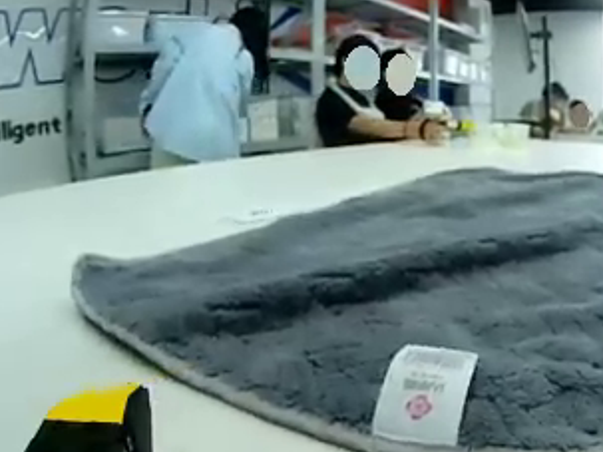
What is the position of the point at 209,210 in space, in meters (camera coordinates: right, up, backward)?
(-0.114, 0.019, -0.515)

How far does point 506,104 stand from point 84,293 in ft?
18.81

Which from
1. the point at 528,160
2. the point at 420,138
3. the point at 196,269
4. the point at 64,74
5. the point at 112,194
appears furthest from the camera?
the point at 64,74

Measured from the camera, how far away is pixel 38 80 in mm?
2000

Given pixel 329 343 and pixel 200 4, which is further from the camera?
pixel 200 4

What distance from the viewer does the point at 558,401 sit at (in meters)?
0.12

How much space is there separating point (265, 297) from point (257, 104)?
246.1 cm

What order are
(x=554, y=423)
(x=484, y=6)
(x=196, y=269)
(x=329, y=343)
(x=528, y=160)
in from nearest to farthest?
(x=554, y=423), (x=329, y=343), (x=196, y=269), (x=528, y=160), (x=484, y=6)

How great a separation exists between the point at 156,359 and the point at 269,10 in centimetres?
320.4

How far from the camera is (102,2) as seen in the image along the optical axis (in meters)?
2.13

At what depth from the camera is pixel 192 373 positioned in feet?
0.57

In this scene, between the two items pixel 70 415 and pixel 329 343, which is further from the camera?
pixel 329 343

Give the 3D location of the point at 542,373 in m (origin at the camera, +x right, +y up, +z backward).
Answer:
(0.085, -0.056, -0.130)

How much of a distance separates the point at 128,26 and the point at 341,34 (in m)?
1.56

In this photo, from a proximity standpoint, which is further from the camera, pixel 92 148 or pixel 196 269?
pixel 92 148

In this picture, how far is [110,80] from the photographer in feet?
7.60

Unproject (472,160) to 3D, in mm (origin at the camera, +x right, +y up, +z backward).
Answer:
(421, 164, -981)

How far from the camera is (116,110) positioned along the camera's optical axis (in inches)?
94.22

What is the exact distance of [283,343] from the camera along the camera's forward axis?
192mm

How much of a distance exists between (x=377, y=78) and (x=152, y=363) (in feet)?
6.17

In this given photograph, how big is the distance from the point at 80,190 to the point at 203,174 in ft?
0.87

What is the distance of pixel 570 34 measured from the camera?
4.42 metres

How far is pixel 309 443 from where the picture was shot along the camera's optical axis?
13.5cm
